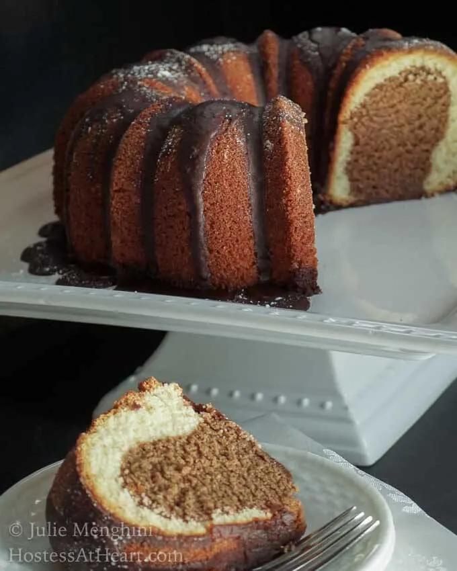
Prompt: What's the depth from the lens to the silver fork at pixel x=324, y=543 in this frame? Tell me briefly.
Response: Maybe 53.9 cm.

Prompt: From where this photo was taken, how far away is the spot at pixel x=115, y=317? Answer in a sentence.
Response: The camera is 64.6 cm from the spot at pixel x=115, y=317.

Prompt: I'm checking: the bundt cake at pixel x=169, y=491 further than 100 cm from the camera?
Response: No.

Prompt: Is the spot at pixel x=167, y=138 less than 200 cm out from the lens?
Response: Yes.

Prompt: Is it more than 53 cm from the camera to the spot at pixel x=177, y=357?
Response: Yes.

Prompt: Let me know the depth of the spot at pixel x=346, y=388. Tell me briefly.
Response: Depth: 69.3 cm.

